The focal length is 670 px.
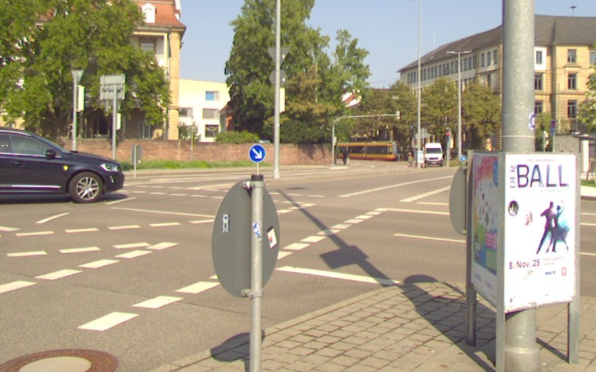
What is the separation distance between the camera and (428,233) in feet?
35.3

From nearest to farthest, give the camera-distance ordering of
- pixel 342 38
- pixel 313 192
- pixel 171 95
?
pixel 313 192 < pixel 171 95 < pixel 342 38

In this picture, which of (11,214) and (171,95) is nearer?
(11,214)

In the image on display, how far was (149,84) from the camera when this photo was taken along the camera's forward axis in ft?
206

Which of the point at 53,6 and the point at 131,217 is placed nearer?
the point at 131,217

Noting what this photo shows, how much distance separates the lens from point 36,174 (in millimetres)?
14434

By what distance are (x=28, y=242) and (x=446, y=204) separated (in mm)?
9550

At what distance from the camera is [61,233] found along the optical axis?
10.7 m

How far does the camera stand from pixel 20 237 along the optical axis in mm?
10353

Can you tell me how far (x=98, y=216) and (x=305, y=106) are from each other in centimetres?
6302

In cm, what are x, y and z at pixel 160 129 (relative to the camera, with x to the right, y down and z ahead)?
(-1584, -632, 7699)

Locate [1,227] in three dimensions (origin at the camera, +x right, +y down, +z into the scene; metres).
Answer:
(-5.15, 0.68, 11.67)

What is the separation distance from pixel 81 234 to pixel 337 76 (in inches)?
2735

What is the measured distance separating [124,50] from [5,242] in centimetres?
6172

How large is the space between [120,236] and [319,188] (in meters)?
11.6

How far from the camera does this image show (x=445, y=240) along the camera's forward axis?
10.1 meters

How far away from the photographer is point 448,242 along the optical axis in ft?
32.3

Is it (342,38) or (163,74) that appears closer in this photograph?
(163,74)

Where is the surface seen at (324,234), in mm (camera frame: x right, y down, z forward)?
(402, 733, 10691)

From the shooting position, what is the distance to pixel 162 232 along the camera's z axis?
35.4 feet

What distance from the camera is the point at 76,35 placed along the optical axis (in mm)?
56663

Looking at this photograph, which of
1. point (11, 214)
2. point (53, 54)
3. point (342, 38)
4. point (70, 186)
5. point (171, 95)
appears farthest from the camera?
point (342, 38)

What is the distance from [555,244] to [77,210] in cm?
927
